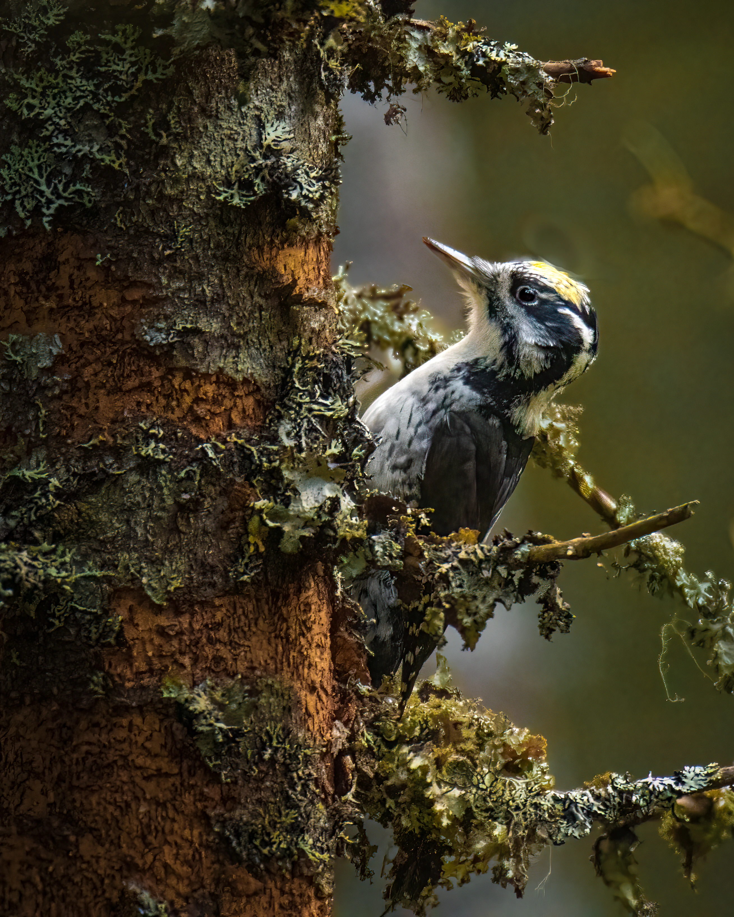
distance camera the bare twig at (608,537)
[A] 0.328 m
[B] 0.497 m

A

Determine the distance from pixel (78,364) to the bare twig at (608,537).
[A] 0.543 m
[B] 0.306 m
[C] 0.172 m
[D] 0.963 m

C

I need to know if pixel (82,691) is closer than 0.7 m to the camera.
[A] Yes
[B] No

A

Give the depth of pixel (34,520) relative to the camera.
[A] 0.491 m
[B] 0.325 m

B

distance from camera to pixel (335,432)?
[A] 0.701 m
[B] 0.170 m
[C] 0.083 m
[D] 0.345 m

D

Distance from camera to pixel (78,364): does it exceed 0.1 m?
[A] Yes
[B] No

A

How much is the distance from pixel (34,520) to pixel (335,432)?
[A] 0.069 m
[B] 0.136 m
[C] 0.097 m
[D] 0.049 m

C

